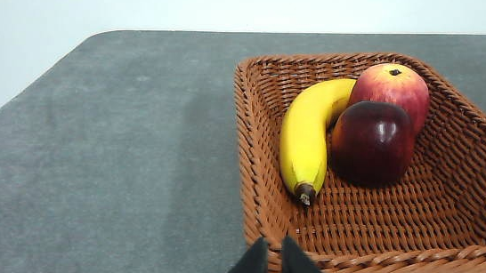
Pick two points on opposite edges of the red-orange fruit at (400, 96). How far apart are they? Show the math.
Real span ≈ 6.4 cm
Endpoints: (360, 76), (428, 110)
Span in the image = √((428 - 360)² + (110 - 76)²) = 76 px
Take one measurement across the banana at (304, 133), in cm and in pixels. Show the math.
Real span ≈ 3.9 cm
Endpoints: (281, 126), (326, 140)
Span in the image = √((326 - 281)² + (140 - 126)²) = 47 px
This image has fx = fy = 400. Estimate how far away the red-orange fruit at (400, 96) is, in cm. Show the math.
Depth = focal length × real span / span in the image = 400 × 6.4 / 76 = 33.7 cm
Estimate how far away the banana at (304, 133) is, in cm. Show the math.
Depth = focal length × real span / span in the image = 400 × 3.9 / 47 = 33.2 cm
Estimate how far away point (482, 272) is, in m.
0.19
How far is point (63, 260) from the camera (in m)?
0.27
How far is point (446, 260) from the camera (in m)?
0.20
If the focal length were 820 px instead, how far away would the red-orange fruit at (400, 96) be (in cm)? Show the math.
Depth = focal length × real span / span in the image = 820 × 6.4 / 76 = 69.1 cm
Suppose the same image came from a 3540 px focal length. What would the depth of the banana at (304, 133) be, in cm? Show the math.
Depth = focal length × real span / span in the image = 3540 × 3.9 / 47 = 293.7 cm
